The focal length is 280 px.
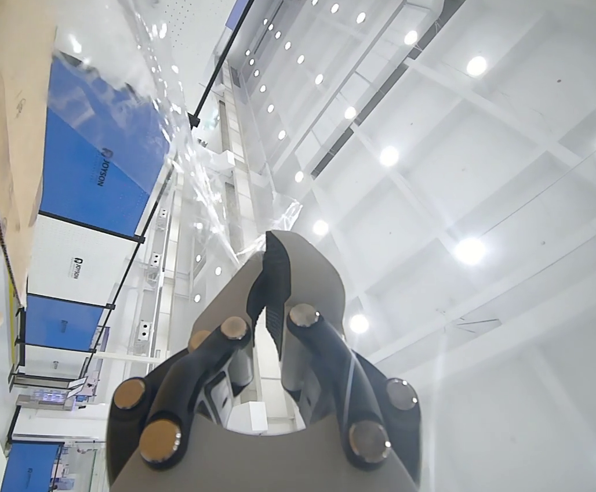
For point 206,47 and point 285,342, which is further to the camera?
point 206,47

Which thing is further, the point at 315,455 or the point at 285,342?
the point at 285,342

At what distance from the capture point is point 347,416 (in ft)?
0.207

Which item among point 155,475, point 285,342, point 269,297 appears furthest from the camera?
point 269,297

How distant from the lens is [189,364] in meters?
0.071

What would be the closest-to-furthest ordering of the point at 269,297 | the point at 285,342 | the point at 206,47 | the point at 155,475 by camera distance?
1. the point at 155,475
2. the point at 285,342
3. the point at 269,297
4. the point at 206,47

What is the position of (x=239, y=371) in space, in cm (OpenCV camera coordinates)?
(-1.7, 3.7, 8.2)

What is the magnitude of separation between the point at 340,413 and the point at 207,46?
2394 millimetres

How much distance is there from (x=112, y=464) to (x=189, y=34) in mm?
2388

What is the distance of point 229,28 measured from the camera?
6.003 ft

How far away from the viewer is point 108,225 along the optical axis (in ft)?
8.928

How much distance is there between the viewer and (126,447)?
59 millimetres

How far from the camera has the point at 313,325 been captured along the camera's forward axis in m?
0.080

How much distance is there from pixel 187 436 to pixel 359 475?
0.036m

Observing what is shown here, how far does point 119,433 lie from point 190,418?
0.017 metres

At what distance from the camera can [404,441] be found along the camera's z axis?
6.4cm

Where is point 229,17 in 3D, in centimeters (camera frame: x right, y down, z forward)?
(-46.2, -151.4, 177.6)

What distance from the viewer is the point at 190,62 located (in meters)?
1.924

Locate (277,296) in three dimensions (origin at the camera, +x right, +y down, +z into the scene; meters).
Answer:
(-0.008, 0.019, 0.100)

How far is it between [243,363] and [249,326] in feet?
0.034

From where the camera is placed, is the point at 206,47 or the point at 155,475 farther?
the point at 206,47

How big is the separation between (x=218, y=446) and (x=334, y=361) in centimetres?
3.2

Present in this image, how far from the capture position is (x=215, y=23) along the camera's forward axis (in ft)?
5.859
